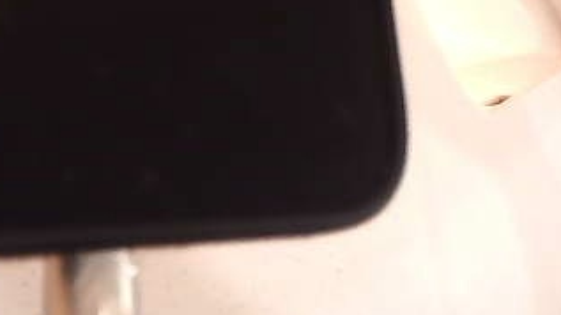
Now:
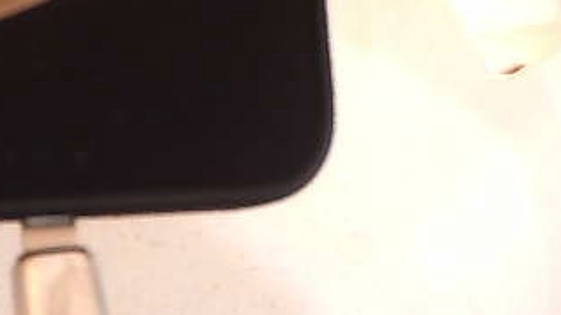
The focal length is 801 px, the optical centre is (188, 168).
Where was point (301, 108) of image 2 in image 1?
moved
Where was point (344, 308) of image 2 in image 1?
out of view
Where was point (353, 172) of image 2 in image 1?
hidden
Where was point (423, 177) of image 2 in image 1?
[409, 210]
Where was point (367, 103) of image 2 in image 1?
hidden
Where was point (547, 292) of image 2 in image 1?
out of view
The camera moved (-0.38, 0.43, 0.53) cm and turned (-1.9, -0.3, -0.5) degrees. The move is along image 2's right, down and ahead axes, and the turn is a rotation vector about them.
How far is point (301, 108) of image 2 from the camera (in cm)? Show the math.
Same point in image 1: it moved, so can't triangulate
Depth ≈ 10.9 cm
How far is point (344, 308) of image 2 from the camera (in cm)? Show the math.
Same point in image 1: out of view, so can't triangulate
Depth ≈ 30.2 cm
